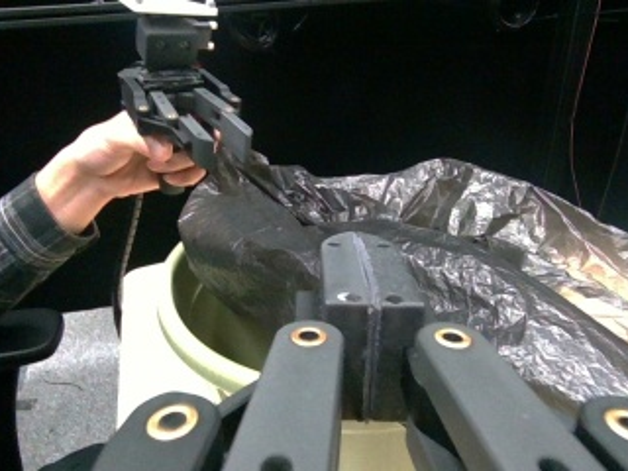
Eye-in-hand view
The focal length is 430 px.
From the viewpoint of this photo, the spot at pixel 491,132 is 1516 mm away.
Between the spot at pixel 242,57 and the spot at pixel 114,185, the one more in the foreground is the spot at pixel 114,185.
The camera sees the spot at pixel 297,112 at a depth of 1276 mm.
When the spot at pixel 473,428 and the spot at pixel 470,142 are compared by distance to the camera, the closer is the spot at pixel 473,428.
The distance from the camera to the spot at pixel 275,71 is 1196 mm.
